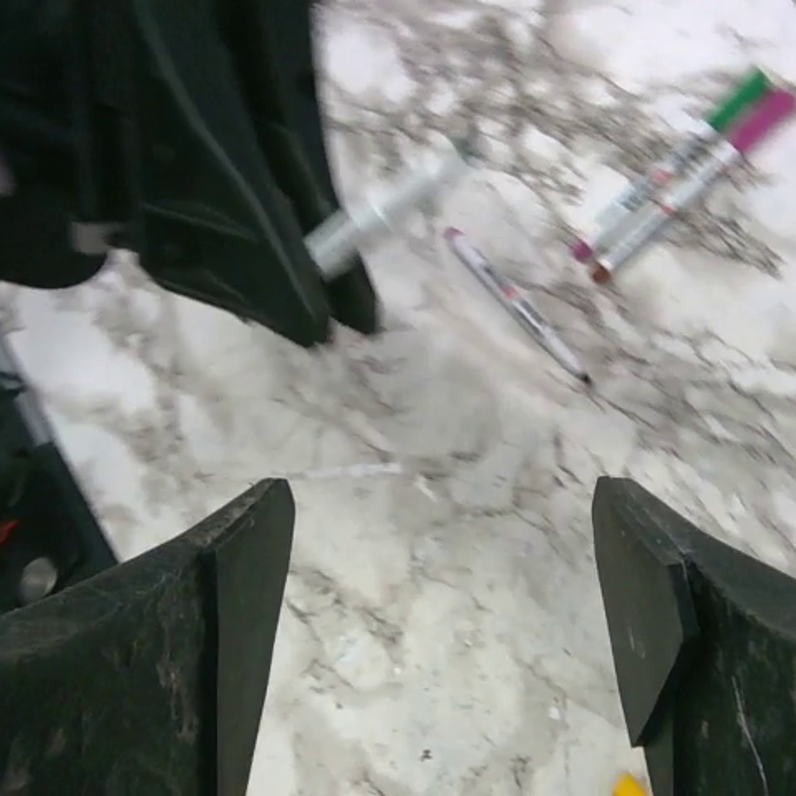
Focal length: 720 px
If you trim the photo inward from its right edge, which gets cut off first, the white pen at pixel (509, 294) or the magenta-capped pen at pixel (778, 106)?
Answer: The magenta-capped pen.
Pushing the magenta-capped pen at pixel (778, 106) from its right side in the image, would it travel toward the middle or the edge of the photo?
Answer: The middle.
If this image were a map with north pointing down, which of the white pen at pixel (509, 294) or the magenta-capped pen at pixel (778, 106) would lie further north?
Answer: The white pen.
In standard image coordinates, where y grows downward, which of the magenta-capped pen at pixel (778, 106) or the white pen at pixel (509, 294) has the larger y value?
Answer: The white pen.
